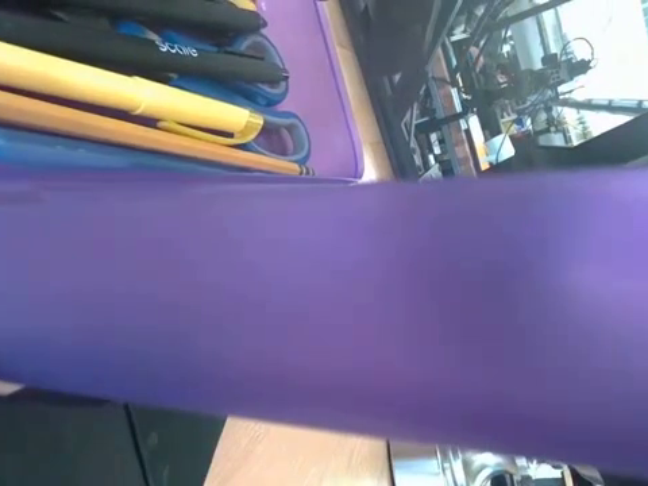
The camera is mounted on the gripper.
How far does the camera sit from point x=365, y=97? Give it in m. 0.439 metres
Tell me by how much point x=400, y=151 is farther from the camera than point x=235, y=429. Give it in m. 0.308 metres
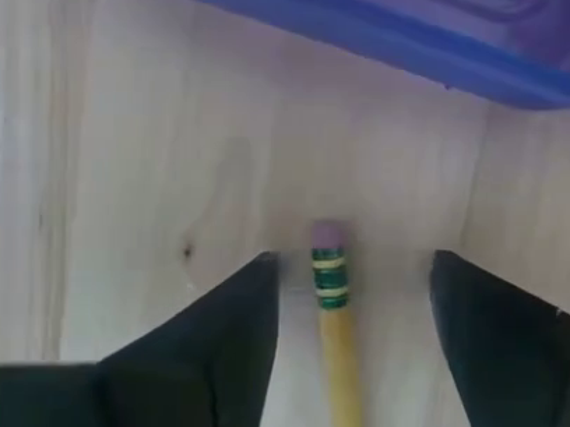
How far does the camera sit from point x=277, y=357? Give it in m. 0.105 metres
